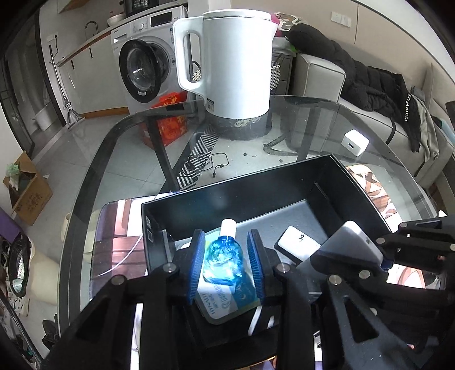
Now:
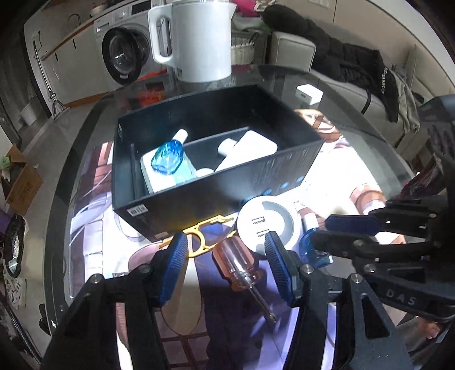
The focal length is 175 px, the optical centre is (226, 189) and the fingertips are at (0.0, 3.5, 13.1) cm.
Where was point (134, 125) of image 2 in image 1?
[168, 211]
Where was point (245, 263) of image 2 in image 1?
out of view
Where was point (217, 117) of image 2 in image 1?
[271, 196]
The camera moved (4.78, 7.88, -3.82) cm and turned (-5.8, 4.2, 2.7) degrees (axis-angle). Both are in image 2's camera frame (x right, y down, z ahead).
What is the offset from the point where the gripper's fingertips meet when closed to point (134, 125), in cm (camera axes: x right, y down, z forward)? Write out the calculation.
Same point in image 1: (168, 211)
Lens distortion: too large to triangulate
Depth by eye ~ 16.7 cm
Right of the camera ~ -10.3 cm
Down from the camera ~ -7.2 cm
From the fingertips = (right, down, depth) - fingertips = (-10.3, -7.2, 16.7) - (0.0, 3.5, 13.1) = (-10.3, -10.7, 3.6) cm
Would closing now pinch that exact spot? no
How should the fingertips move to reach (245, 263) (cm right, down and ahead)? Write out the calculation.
Same point in image 1: out of view, so can't triangulate
Depth by eye ~ 12.6 cm
Right of the camera ~ 1.5 cm
Down from the camera ~ 5.8 cm
From the fingertips = (right, down, depth) - fingertips = (1.5, 5.8, 12.6) - (0.0, 3.5, 13.1) = (1.5, 2.3, -0.5) cm
Would closing now pinch that exact spot? no
